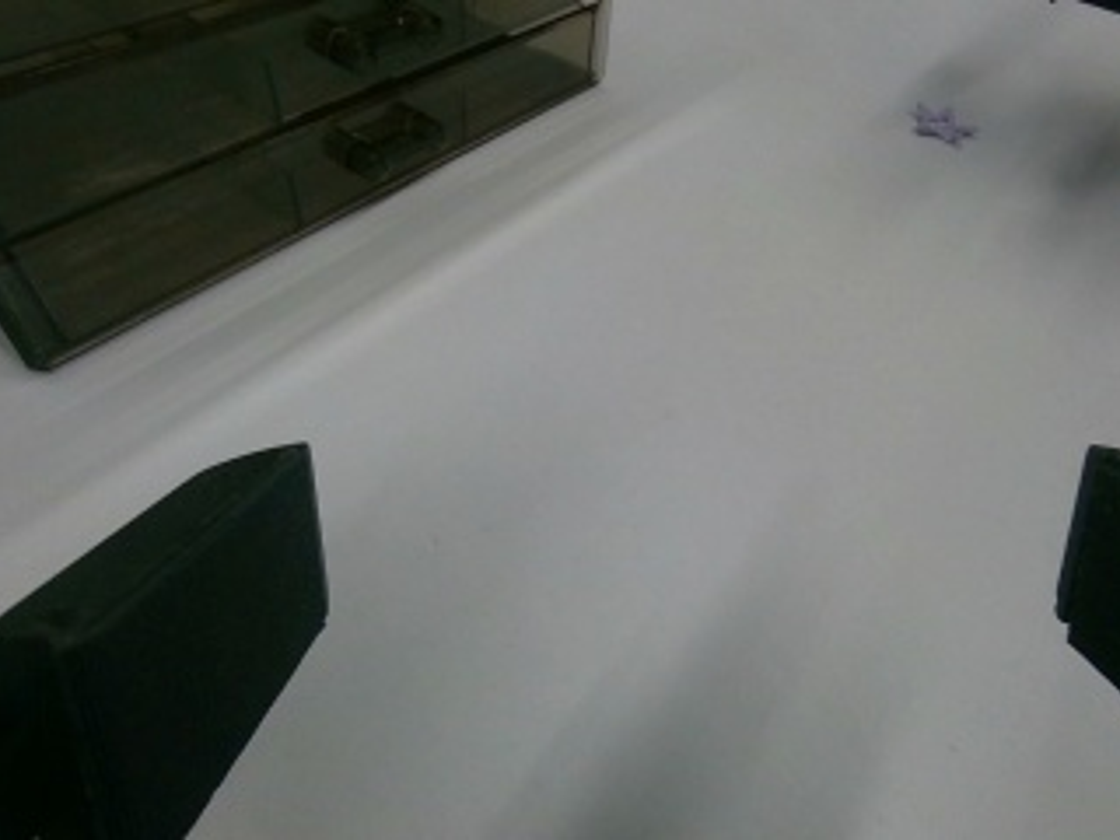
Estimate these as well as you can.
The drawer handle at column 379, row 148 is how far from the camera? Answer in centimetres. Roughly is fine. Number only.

24

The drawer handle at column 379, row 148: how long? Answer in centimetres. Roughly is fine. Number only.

4

